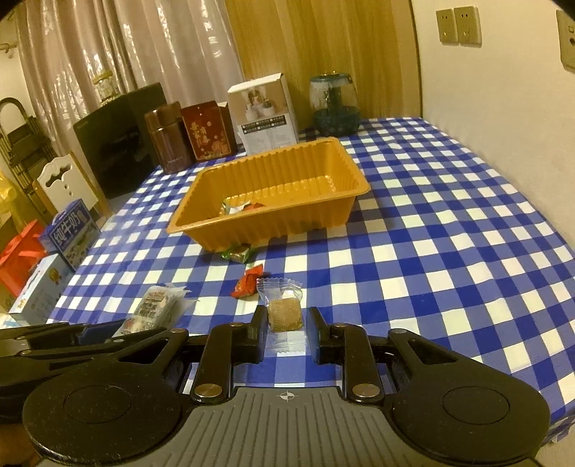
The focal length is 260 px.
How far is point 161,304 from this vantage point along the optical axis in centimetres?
19.2

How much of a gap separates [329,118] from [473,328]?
57.5 centimetres

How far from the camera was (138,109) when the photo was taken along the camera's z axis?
2.508 feet

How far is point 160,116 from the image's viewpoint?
60.6 centimetres

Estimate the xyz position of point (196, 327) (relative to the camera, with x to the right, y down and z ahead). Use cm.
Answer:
(-10.4, 9.2, 28.9)

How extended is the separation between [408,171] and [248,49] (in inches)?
21.10

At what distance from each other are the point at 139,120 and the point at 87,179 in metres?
0.85

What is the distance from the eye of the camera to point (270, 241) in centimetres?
38.1

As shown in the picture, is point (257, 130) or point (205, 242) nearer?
point (205, 242)

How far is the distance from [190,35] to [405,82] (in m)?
1.30

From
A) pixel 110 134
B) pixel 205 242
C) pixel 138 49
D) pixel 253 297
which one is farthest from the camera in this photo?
pixel 138 49

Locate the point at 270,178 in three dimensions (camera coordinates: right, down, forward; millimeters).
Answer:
(-30, -131, 497)

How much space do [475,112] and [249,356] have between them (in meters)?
0.63

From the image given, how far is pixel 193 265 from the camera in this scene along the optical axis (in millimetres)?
377

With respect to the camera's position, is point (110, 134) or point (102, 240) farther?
point (110, 134)

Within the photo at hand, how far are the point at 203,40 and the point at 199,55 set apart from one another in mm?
105

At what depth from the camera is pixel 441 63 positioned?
0.47 metres

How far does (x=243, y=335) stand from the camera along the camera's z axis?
9.5 centimetres

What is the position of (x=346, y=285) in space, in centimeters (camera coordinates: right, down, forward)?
(6.6, 4.1, 29.1)

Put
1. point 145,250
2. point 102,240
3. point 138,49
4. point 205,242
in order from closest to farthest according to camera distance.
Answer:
point 205,242 → point 145,250 → point 102,240 → point 138,49

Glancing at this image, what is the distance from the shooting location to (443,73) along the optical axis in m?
0.48

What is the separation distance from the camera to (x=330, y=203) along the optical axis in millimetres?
332

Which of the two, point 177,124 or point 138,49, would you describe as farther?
point 138,49
